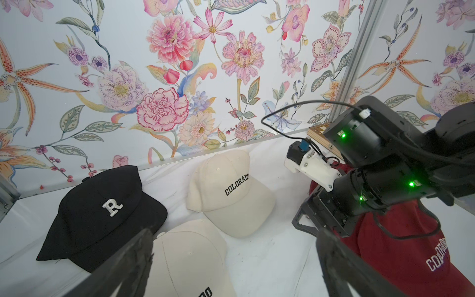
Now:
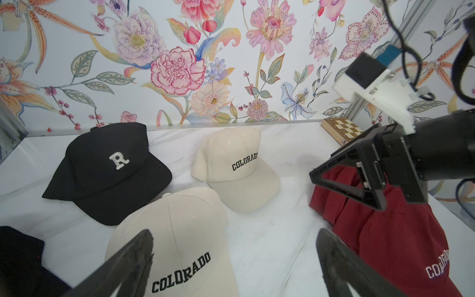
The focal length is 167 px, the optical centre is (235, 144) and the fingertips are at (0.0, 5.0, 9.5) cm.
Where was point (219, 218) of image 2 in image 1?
[216, 249]
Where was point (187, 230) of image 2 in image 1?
[183, 267]
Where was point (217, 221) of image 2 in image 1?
[214, 253]
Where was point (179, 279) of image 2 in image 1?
out of view
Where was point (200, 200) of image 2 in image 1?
[194, 234]
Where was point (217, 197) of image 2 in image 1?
[212, 227]
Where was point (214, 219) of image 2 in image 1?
[210, 251]
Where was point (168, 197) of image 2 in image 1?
[163, 236]
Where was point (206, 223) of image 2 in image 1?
[202, 256]
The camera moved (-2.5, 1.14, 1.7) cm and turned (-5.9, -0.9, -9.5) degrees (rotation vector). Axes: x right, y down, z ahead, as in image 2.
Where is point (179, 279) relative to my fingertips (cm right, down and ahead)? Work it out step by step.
In image 1: out of view, so can't triangulate
Depth by eye ~ 22.9 cm
Right of the camera ~ -7.7 cm
Down from the camera ~ 17.3 cm
Offset = (right, down, depth) - fingertips = (-7.7, 17.3, 22.9) - (0.0, 5.0, 9.5) = (-7.7, 12.3, 13.4) cm
Would the fingertips close on that exact spot? no
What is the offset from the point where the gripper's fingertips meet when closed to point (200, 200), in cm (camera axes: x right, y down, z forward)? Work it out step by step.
In image 1: (194, 234)
Lens distortion: small, but non-square pixels can throw off triangulation
Depth by eye ~ 26.9 cm
Right of the camera ~ -5.7 cm
Down from the camera ~ 8.4 cm
Offset = (right, down, depth) - fingertips = (-5.7, 8.4, 26.9) - (0.0, 5.0, 9.5) = (-5.7, 3.4, 17.4) cm
Would the fingertips close on that exact spot? no
